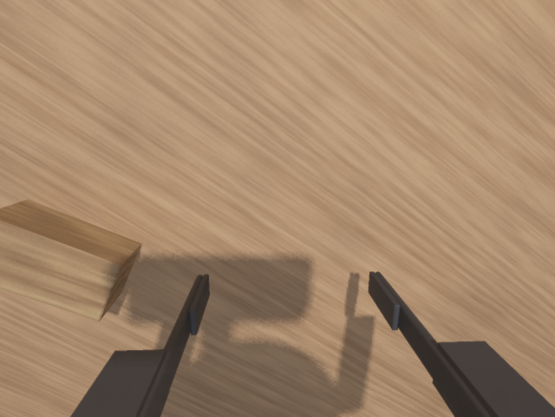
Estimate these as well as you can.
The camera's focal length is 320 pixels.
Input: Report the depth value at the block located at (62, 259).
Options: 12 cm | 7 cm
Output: 12 cm
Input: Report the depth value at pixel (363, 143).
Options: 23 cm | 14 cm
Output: 14 cm
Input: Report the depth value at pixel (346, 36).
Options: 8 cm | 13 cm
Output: 13 cm
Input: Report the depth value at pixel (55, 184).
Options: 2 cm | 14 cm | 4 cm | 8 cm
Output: 14 cm
